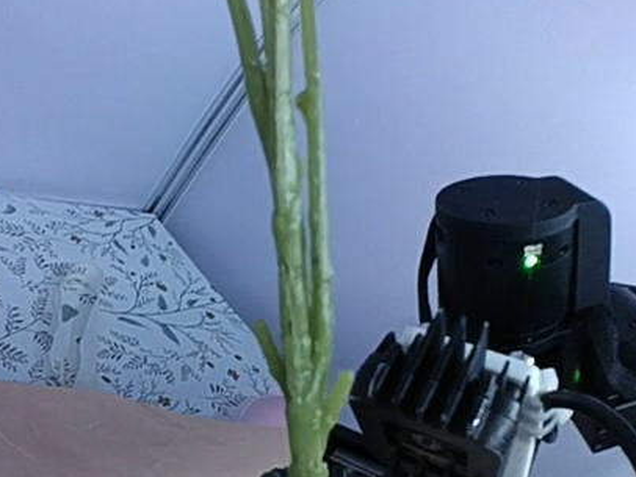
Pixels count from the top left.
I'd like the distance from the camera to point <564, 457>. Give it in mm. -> Its depth is about 590 millimetres.
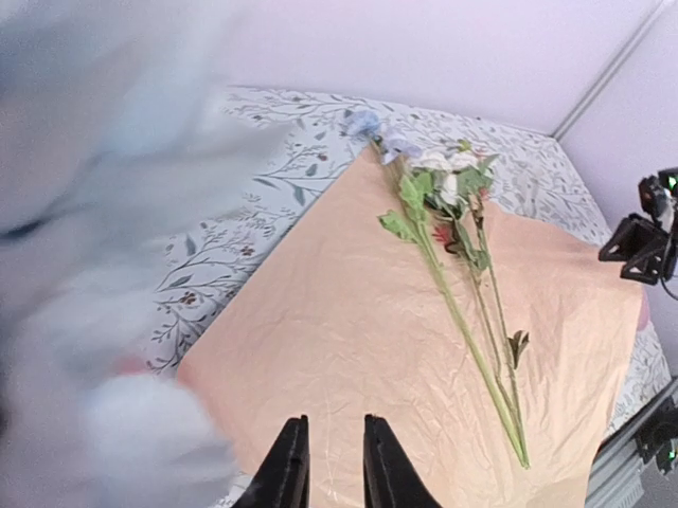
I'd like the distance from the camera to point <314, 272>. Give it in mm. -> Its depth is about 420 millimetres.
